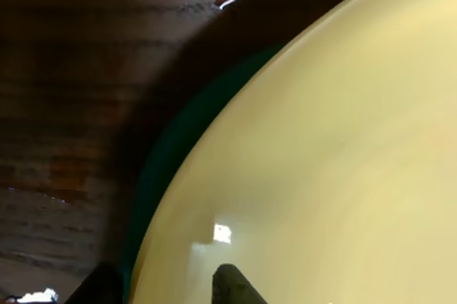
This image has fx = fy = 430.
State which side of the image the yellow-green plate at (403, 158) should be moved toward to align with the gripper.
left

To move toward the yellow-green plate at (403, 158), should the gripper go up or down in the image?
up

